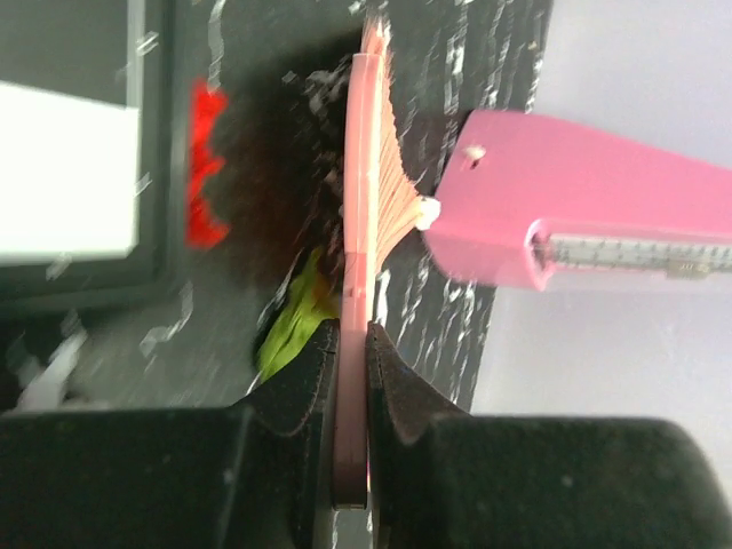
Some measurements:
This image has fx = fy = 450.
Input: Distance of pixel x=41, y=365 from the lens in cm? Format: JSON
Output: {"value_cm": 12.8}
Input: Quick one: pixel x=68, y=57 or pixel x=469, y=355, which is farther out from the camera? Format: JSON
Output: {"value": "pixel x=469, y=355"}
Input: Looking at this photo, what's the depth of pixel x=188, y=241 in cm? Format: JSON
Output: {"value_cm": 13.5}
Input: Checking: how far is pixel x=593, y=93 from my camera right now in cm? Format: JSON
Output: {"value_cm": 41.5}
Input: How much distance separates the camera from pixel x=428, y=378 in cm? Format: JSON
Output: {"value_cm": 35.6}
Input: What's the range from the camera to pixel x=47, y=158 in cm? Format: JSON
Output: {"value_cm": 10.1}
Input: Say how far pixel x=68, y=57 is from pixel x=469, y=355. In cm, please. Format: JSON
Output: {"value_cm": 38.2}
